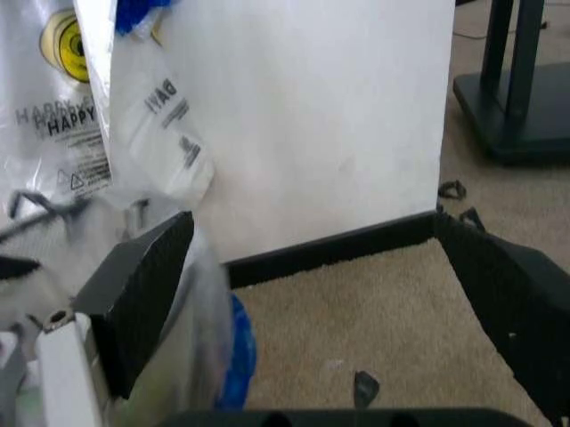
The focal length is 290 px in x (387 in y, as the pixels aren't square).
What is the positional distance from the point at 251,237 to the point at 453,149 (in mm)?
584

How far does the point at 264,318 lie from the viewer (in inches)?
20.49

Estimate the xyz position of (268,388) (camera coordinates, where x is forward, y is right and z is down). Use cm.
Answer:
(43.6, -2.2, 19.8)

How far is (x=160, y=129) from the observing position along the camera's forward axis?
1.277ft

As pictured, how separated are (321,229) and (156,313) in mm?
474

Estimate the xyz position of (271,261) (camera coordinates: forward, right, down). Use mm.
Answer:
(558, -23, 69)

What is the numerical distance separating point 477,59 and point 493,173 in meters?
0.526

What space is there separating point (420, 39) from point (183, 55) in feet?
1.167

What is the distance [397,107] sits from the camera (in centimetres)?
47.4

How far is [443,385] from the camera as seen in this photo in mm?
394

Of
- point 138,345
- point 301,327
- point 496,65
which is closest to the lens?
point 138,345

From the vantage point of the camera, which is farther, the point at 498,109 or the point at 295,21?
the point at 498,109

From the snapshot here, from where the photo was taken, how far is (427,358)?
1.386ft

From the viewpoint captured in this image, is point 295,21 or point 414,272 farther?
point 414,272

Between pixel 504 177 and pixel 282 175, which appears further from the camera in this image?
pixel 504 177

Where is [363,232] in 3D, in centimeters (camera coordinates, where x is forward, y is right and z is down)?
(55.5, 15.5, 2.7)

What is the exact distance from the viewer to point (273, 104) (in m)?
0.453

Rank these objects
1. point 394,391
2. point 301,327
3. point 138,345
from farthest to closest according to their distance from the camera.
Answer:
point 301,327 → point 394,391 → point 138,345

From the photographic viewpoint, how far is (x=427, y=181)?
53.3 cm

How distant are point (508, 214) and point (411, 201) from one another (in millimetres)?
227

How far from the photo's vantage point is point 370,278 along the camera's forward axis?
53.6cm

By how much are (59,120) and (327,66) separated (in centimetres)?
39.0

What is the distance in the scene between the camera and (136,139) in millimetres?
354
